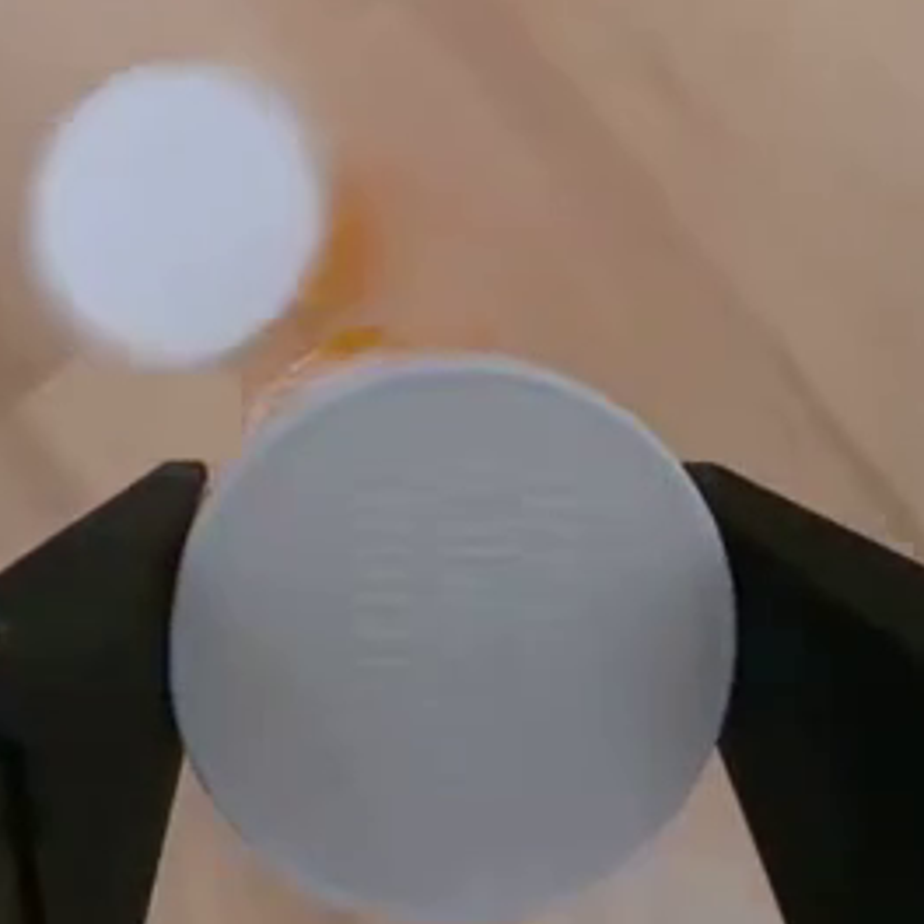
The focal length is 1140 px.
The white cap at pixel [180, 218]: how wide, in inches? around 1.8 inches
